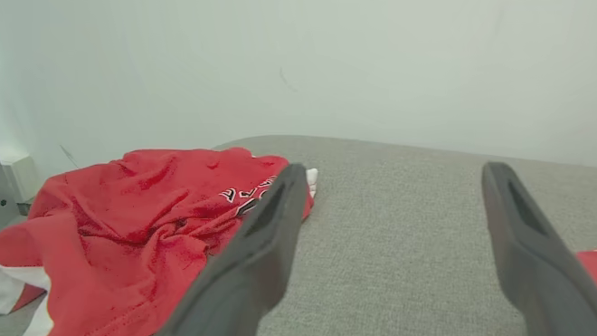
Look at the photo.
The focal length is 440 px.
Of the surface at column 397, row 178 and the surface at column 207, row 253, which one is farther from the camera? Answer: Farther: the surface at column 397, row 178
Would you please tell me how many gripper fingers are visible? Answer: Two gripper fingers.
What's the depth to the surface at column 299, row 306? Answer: The camera is 11.2 inches from the surface at column 299, row 306.
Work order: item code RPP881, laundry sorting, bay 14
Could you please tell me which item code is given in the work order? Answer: The item code is RPP881.
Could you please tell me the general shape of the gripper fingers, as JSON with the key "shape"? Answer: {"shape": "tapered"}
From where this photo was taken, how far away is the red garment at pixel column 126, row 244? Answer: Looks like 13.9 inches.
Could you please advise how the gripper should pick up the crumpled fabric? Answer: Pinch a raised fold gently.
